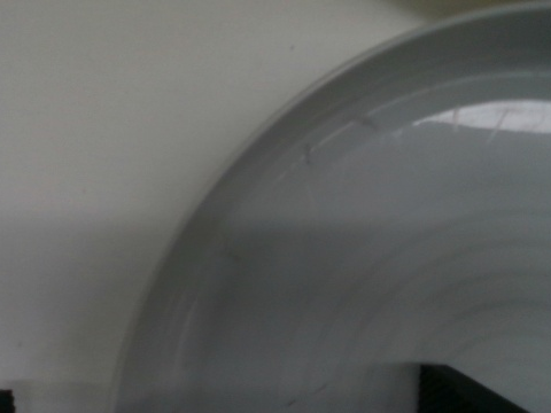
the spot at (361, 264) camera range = 12 centimeters.
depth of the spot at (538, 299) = 12 centimeters.
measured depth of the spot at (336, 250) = 12 centimeters.
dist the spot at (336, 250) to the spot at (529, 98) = 5 centimeters.
